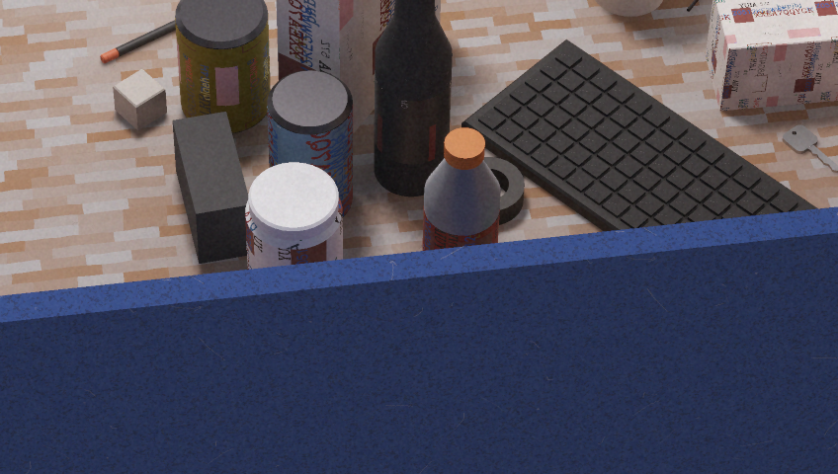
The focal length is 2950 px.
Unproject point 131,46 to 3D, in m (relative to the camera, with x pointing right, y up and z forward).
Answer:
(-0.239, 0.159, 2.457)

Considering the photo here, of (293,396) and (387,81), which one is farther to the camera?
(387,81)

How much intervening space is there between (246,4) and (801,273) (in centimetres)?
68.5

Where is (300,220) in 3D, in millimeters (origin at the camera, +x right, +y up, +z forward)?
(-88, 12, 2196)

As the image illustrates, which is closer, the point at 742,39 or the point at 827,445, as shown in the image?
the point at 827,445

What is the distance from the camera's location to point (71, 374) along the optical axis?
178.0 centimetres

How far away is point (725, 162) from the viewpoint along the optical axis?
2374 mm

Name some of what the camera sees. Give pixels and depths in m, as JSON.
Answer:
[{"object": "block", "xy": [211, 186], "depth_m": 2.290}, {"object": "key", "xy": [806, 144], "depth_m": 2.405}]

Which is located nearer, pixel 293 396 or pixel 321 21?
pixel 293 396

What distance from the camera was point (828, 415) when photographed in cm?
193.7

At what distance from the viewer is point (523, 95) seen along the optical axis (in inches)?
95.13

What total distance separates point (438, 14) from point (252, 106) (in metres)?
0.187

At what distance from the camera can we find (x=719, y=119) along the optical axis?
2.426 m

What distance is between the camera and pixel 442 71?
226.7cm

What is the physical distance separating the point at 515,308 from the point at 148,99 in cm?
67.3

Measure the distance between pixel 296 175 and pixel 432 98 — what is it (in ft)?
0.434

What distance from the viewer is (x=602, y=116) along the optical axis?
94.62 inches

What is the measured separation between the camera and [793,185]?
7.816 ft
